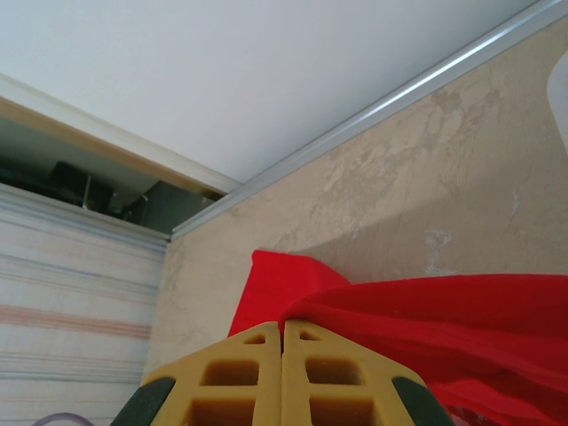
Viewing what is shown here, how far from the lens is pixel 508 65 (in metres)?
0.379

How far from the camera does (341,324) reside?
103mm

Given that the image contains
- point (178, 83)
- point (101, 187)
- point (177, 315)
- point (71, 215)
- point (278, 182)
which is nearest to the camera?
point (178, 83)

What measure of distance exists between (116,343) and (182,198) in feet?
7.625

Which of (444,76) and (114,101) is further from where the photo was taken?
(114,101)

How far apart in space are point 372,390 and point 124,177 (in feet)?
12.947

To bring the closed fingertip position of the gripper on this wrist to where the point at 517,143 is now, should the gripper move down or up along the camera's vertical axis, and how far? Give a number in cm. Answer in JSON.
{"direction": "up", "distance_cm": 10.1}

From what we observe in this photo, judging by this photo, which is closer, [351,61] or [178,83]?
[351,61]

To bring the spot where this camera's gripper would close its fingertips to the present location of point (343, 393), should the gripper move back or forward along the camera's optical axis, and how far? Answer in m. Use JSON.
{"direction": "back", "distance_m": 0.034}

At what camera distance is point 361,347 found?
7.5cm

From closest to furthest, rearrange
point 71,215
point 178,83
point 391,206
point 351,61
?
1. point 391,206
2. point 351,61
3. point 178,83
4. point 71,215

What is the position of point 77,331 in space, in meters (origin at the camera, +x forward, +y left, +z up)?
(0.801, 0.472, -0.279)

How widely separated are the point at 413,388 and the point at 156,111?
677 mm

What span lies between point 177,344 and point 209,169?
1.294 feet

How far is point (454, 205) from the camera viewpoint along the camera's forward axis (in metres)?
0.373

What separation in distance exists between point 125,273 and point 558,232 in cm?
90.2

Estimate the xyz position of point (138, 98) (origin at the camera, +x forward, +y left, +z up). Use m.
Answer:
(0.619, 0.254, 0.199)

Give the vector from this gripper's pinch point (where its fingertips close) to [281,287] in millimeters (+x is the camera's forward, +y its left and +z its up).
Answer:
(448, 1, -84)

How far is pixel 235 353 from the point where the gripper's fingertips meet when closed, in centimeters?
2.4

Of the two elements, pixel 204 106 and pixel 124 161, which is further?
pixel 124 161

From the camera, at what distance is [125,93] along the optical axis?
60.9cm

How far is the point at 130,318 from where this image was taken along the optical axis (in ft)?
2.904

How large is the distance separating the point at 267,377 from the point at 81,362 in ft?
2.988

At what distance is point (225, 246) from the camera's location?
715 millimetres

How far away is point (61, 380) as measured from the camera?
0.755 m

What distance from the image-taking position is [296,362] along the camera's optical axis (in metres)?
0.069

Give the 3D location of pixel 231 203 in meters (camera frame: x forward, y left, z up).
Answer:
(0.763, 0.111, 0.016)
